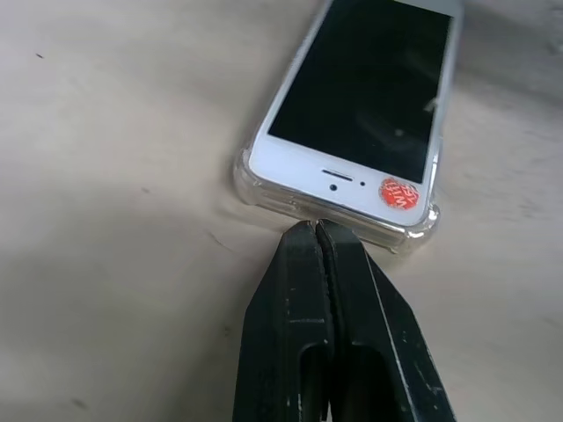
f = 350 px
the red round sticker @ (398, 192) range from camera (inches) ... 4.2
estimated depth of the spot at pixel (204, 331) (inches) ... 3.3
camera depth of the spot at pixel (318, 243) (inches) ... 3.5
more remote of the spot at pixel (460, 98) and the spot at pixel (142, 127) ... spot at pixel (460, 98)
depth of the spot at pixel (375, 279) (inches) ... 2.8
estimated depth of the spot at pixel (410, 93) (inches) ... 5.0
